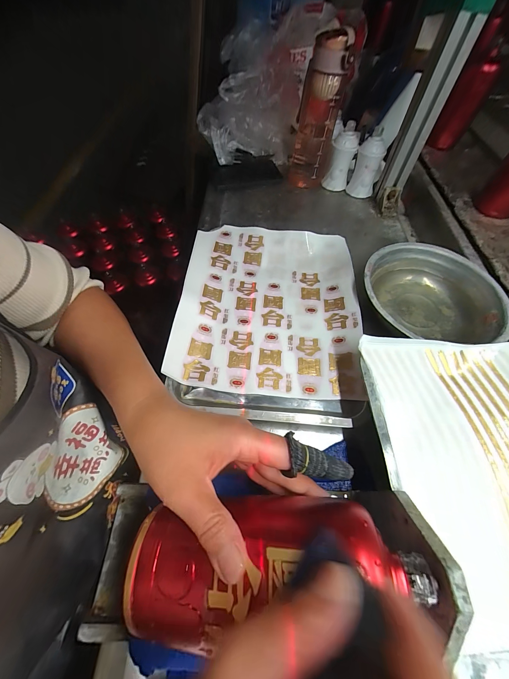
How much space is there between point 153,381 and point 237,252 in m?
0.304

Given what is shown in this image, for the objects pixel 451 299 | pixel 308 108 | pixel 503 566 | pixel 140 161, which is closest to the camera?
pixel 503 566

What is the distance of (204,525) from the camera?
15.1 centimetres

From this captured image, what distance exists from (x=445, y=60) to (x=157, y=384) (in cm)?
59.5

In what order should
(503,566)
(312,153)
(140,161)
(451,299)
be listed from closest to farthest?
(503,566) < (451,299) < (312,153) < (140,161)

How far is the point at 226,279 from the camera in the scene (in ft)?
1.397

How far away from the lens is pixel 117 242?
2.842 feet

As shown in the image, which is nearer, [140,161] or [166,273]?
[166,273]

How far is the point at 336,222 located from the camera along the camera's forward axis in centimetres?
53.9

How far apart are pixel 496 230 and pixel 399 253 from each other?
0.247m

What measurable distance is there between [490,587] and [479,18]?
26.10 inches

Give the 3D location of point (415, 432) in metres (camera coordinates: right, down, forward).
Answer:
(0.170, 0.098, 0.269)

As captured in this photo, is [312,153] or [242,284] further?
[312,153]

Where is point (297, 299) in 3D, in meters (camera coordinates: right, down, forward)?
(0.070, -0.066, 0.415)

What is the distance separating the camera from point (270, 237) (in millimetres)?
466

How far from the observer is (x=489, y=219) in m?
0.516

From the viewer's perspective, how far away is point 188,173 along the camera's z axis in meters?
1.194

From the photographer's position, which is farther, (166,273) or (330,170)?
(166,273)

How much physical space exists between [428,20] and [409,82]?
0.757ft

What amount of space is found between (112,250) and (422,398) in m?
0.933

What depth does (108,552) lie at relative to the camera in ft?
0.751

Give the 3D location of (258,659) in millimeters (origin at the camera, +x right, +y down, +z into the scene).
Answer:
(2, 121, 96)

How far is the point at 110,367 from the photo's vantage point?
23.3 centimetres
